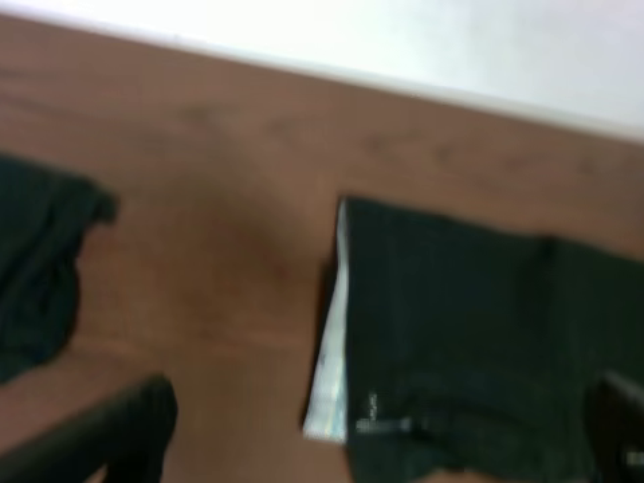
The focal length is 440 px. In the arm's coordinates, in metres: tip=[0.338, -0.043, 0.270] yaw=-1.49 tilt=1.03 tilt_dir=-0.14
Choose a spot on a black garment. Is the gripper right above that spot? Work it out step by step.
Black garment: pixel (24, 208)
Spot straight below the gripper: (250, 467)
Error right in the image ~ -0.194 m
Error up in the image ~ 0.165 m
Image right, in the arm's axes = (cos(yaw), sin(yaw)) = (cos(-1.49), sin(-1.49)) = (0.081, -0.997)
Image up, in the arm's axes = (-sin(yaw), cos(yaw)) = (0.997, 0.081)
Move = error right * image right + error up * image up = -0.194 * (0.081, -0.997) + 0.165 * (0.997, 0.081) = (0.149, 0.207) m
Goal = tip + move = (0.338, -0.043) + (0.149, 0.207) = (0.487, 0.164) m
Distance to move = sqrt(0.149**2 + 0.207**2) = 0.255 m
Lined up (within 0.02 m)? 0.255 >= 0.02, so no
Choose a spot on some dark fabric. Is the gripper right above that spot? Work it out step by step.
Dark fabric: pixel (495, 315)
Spot straight below the gripper: (250, 467)
Error right in the image ~ 0.218 m
Error up in the image ~ 0.142 m
Image right, in the arm's axes = (cos(yaw), sin(yaw)) = (cos(-1.49), sin(-1.49)) = (0.081, -0.997)
Image up, in the arm's axes = (-sin(yaw), cos(yaw)) = (0.997, 0.081)
Move = error right * image right + error up * image up = 0.218 * (0.081, -0.997) + 0.142 * (0.997, 0.081) = (0.159, -0.206) m
Goal = tip + move = (0.338, -0.043) + (0.159, -0.206) = (0.497, -0.249) m
Distance to move = sqrt(0.159**2 + (-0.206)**2) = 0.260 m
Lined up (within 0.02 m)? 0.260 >= 0.02, so no
